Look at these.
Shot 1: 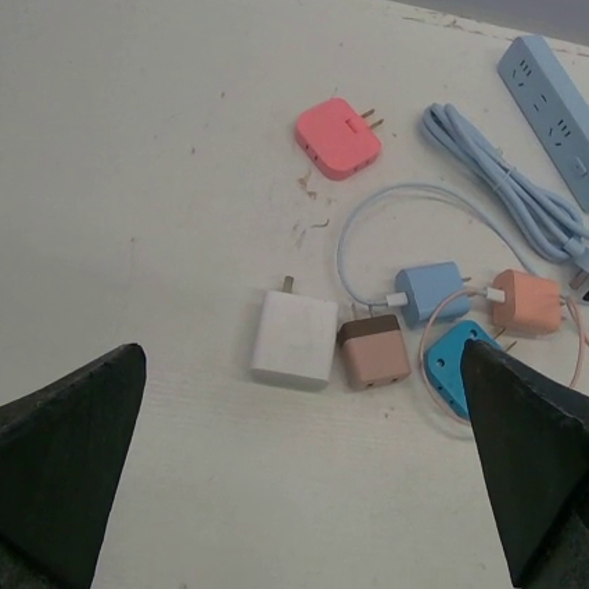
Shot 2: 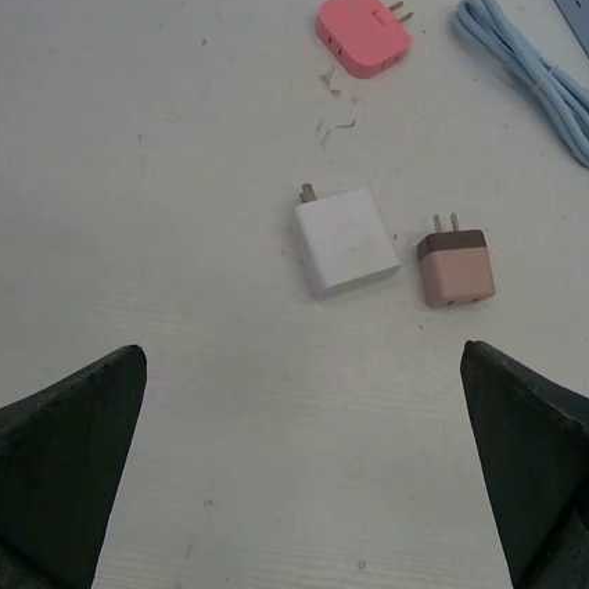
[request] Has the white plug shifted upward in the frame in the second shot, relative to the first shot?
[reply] Yes
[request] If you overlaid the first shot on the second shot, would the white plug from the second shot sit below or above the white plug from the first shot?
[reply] Above
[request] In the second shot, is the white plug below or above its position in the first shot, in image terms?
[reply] Above
